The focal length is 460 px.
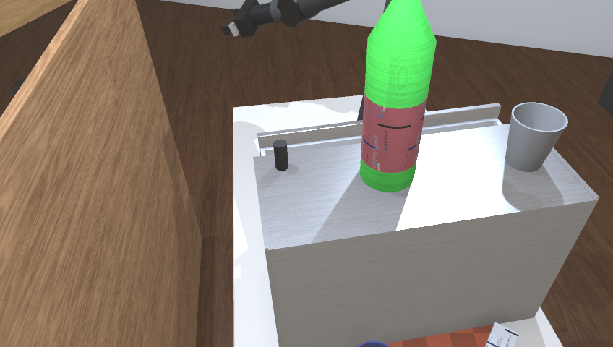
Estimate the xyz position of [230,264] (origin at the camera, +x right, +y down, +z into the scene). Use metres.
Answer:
(-0.300, 0.360, 1.819)

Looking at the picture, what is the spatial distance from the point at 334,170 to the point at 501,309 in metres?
0.427

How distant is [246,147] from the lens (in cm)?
134.8

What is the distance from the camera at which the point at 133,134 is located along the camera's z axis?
1.113 meters

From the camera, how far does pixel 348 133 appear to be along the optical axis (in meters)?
0.886

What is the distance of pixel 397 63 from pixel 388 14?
0.202 feet

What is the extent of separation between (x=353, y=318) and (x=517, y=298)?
31.4cm

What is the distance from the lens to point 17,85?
2.310 m

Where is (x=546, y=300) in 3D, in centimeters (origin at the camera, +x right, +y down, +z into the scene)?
(86.5, 45.7, 165.1)

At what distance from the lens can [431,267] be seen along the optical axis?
2.410 ft

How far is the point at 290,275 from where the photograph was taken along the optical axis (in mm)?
686

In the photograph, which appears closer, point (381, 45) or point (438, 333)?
point (381, 45)

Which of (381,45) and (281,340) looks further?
(281,340)

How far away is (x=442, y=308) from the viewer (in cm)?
82.5

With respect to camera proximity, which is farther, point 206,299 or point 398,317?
point 206,299

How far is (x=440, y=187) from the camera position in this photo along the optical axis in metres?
0.721

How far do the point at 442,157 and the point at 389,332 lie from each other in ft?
1.109
